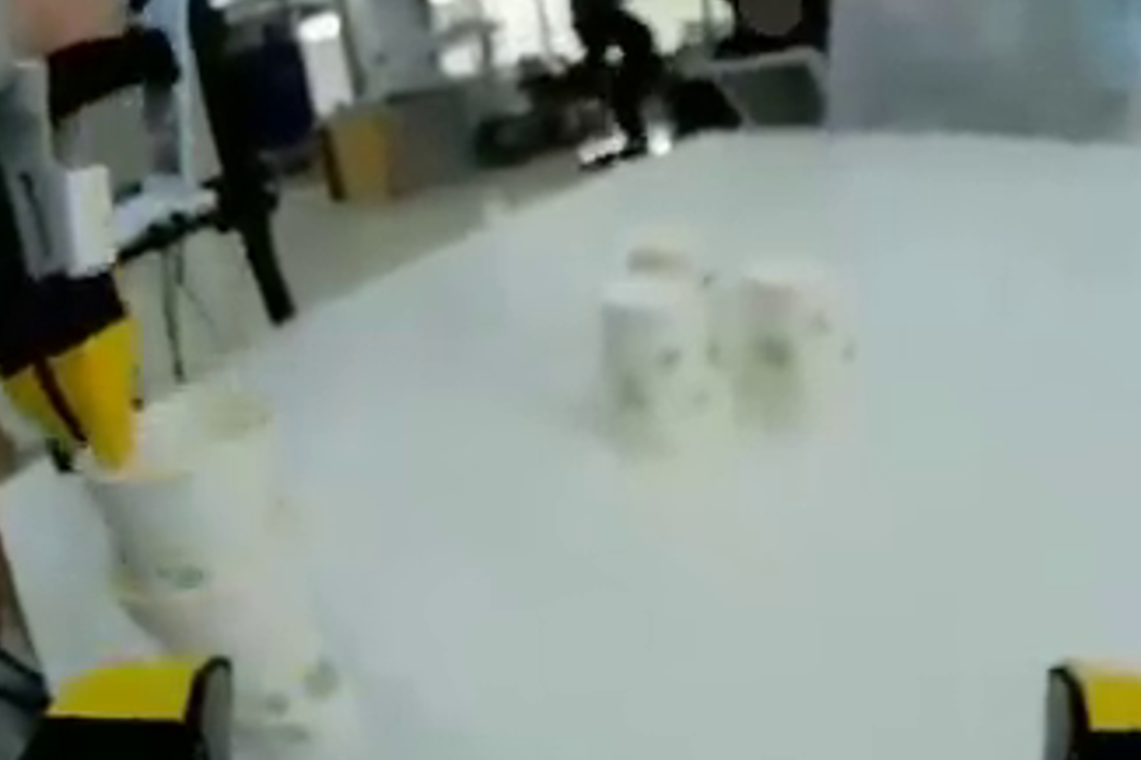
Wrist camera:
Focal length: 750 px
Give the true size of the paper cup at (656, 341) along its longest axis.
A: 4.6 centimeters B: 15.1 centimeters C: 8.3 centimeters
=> C
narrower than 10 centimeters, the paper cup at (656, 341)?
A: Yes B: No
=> A
